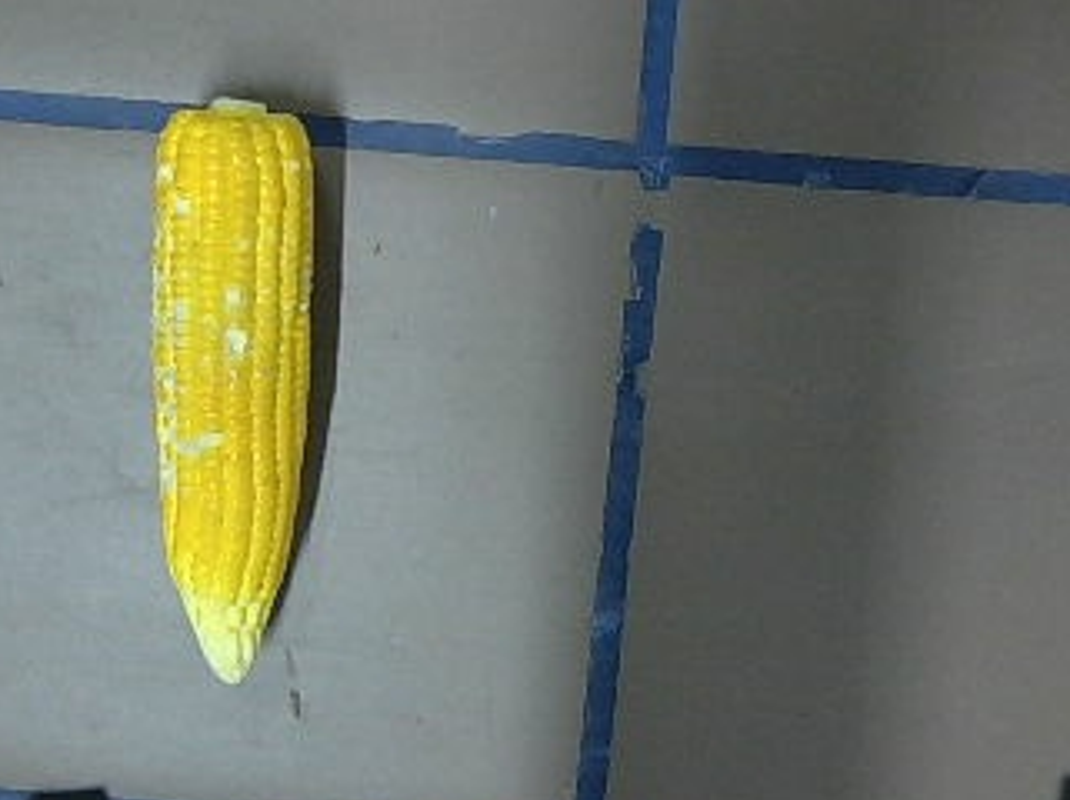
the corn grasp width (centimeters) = 4.9
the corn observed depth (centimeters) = 47.8
